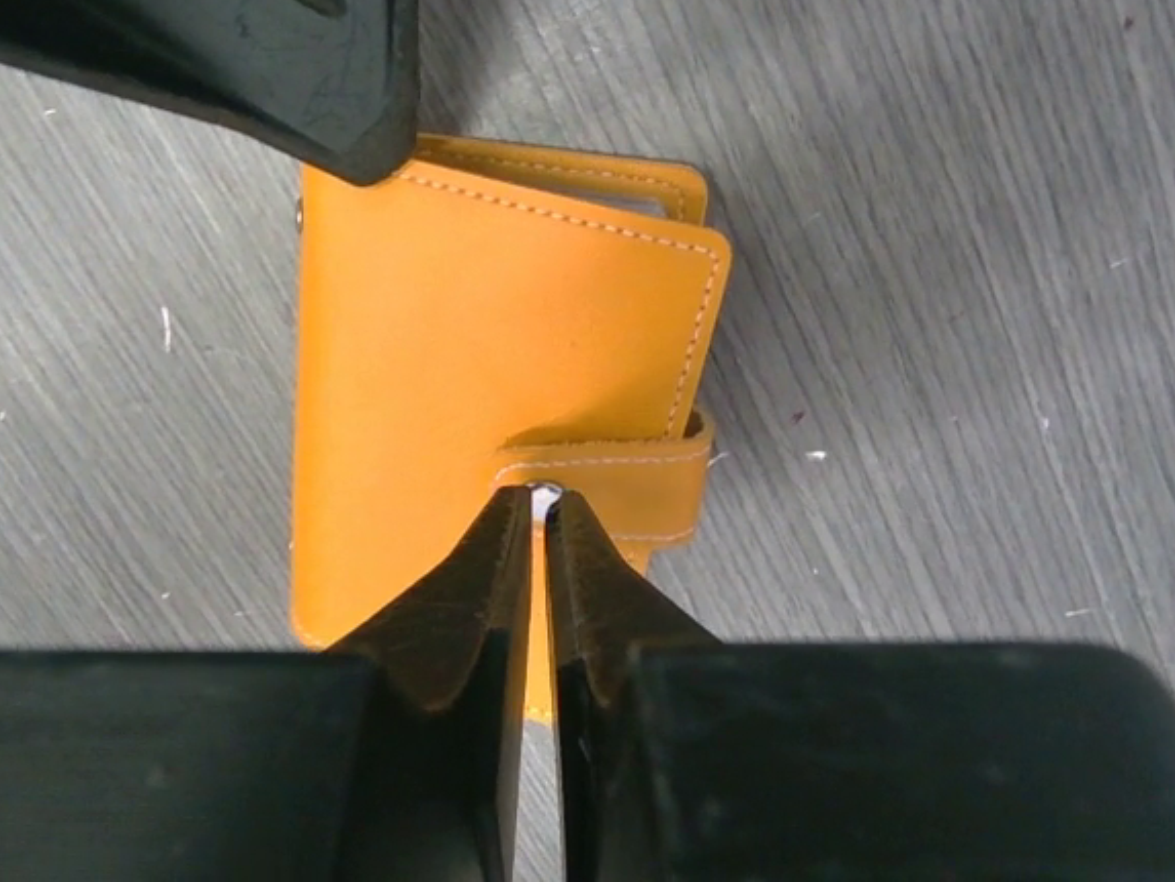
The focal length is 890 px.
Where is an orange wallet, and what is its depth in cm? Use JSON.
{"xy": [515, 271], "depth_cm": 15.1}
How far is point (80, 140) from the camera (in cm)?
17.5
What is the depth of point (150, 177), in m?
0.175
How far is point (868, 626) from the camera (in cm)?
18.7
